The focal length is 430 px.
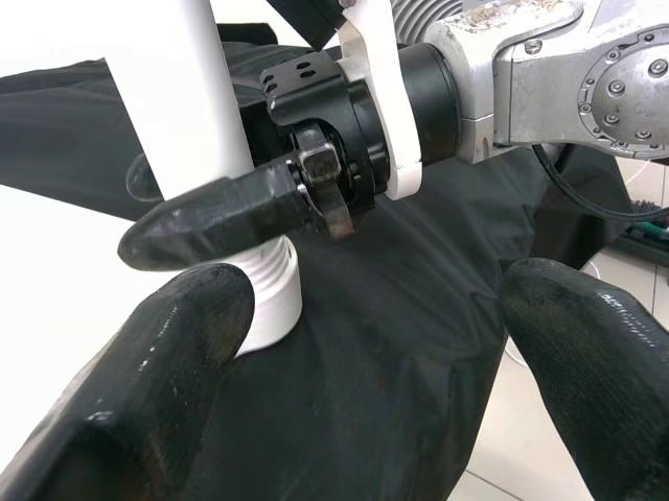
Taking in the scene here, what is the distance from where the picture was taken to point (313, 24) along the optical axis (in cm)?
12.8

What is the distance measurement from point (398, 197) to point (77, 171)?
0.28 metres

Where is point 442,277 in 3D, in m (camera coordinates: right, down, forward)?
(0.058, 0.015, 0.234)

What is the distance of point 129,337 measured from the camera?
65 mm

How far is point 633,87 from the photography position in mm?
143

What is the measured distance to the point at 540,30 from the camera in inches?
5.73

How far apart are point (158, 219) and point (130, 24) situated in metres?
0.06

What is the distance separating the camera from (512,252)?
25.7 cm

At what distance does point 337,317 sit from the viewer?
0.683ft

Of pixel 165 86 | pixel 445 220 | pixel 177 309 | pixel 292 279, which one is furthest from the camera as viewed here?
pixel 445 220

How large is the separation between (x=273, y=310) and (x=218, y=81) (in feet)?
0.31

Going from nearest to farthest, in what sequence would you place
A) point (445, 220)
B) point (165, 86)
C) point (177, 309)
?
point (177, 309) < point (165, 86) < point (445, 220)

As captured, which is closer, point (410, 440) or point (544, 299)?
point (544, 299)

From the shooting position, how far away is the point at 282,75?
6.10 inches

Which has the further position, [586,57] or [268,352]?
[268,352]

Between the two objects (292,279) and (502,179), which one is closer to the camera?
(292,279)

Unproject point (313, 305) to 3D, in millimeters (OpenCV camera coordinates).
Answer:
(-12, 28, 215)

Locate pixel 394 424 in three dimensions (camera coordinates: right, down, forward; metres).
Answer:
(0.023, 0.069, 0.167)

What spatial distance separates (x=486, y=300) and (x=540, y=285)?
0.14 m

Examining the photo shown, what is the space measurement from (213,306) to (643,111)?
0.16 meters

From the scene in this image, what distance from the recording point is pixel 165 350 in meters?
0.07

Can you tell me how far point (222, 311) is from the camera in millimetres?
83
